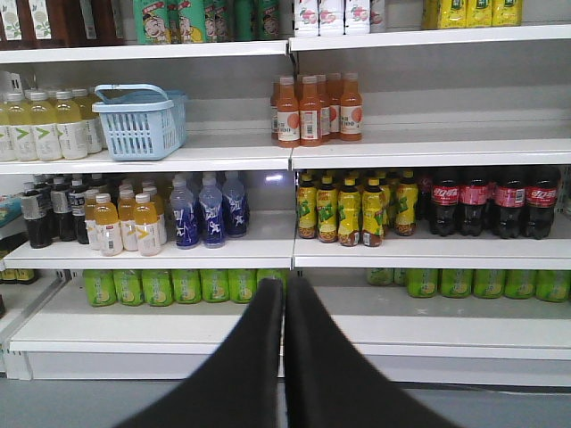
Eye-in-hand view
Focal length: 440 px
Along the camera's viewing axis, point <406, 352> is 117.7 centimetres out.
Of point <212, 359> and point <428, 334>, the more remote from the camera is point <428, 334>.
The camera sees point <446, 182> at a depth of 116.3 centimetres.
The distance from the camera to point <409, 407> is 6.5 centimetres.
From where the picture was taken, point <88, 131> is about 127.9 centimetres away.
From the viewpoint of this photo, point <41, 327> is 144.2 centimetres away.
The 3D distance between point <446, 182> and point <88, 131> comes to 100.7 centimetres.
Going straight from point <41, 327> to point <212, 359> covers 161.5 centimetres.
